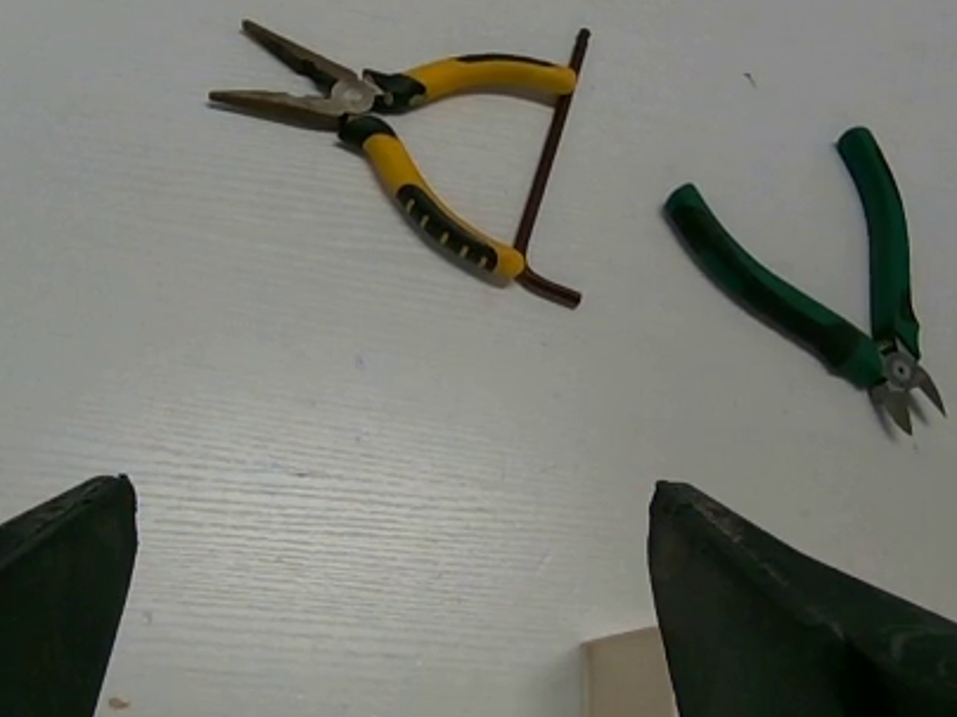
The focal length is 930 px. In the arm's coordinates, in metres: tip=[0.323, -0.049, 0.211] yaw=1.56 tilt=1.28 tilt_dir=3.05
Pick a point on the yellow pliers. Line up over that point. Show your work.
Yellow pliers: at (347, 102)
Spot straight below the gripper: (263, 646)
Offset right in the image: about 0.020 m
Offset up in the image: about 0.226 m
Image right, in the arm's axes = (cos(yaw), sin(yaw)) = (cos(1.56), sin(1.56)) = (0.011, 1.000)
Image up, in the arm's axes = (-sin(yaw), cos(yaw)) = (-1.000, 0.011)
Move = offset right * image right + offset up * image up = 0.020 * (0.011, 1.000) + 0.226 * (-1.000, 0.011) = (-0.226, 0.022) m
Target = tip + move = (0.323, -0.049) + (-0.226, 0.022) = (0.097, -0.027) m
Distance to move = sqrt((-0.226)^2 + 0.022^2) = 0.227 m
Lined up before the move (within 0.02 m)? 0.227 >= 0.02, so no
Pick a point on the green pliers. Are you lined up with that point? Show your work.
Green pliers: at (882, 363)
Spot straight below the gripper: (263, 646)
Offset right in the image: about 0.266 m
Offset up in the image: about 0.128 m
Image right, in the arm's axes = (cos(yaw), sin(yaw)) = (cos(1.56), sin(1.56)) = (0.011, 1.000)
Image up, in the arm's axes = (-sin(yaw), cos(yaw)) = (-1.000, 0.011)
Move = offset right * image right + offset up * image up = 0.266 * (0.011, 1.000) + 0.128 * (-1.000, 0.011) = (-0.125, 0.267) m
Target = tip + move = (0.323, -0.049) + (-0.125, 0.267) = (0.198, 0.218) m
Distance to move = sqrt((-0.125)^2 + 0.267^2) = 0.295 m
Lined up (within 0.02 m)? 0.295 >= 0.02, so no
